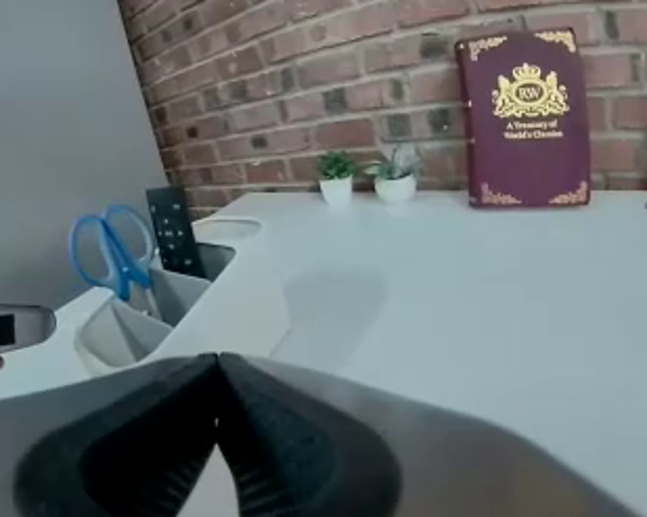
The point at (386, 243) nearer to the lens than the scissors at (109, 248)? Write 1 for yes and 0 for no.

0

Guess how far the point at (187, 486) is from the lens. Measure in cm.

9 cm.

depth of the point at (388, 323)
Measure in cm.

30 cm.

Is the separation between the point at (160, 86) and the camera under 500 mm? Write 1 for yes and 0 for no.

0

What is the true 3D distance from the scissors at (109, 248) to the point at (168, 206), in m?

0.06 m.

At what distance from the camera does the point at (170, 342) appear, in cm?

17 cm.

